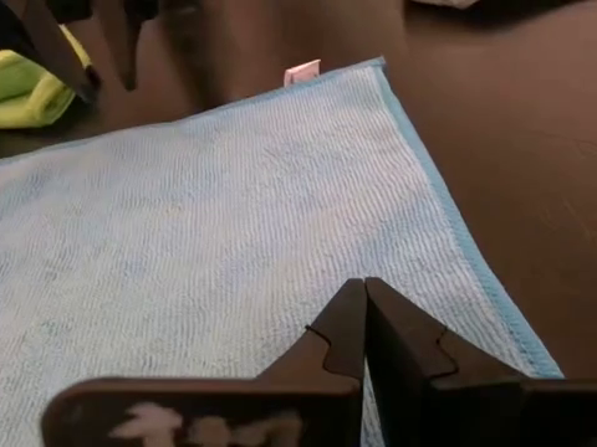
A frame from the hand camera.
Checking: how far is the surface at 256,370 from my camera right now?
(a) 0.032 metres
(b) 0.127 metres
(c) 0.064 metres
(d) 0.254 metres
(b)
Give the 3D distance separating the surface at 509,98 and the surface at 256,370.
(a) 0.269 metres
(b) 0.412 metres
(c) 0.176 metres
(c)
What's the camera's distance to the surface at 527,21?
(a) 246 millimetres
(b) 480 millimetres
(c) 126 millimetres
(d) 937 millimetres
(a)
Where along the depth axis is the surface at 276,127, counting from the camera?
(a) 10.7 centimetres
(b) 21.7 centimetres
(b)
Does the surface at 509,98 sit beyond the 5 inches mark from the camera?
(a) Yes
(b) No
(a)
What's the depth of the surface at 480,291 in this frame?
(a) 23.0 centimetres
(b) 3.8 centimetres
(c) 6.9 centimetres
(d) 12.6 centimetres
(d)
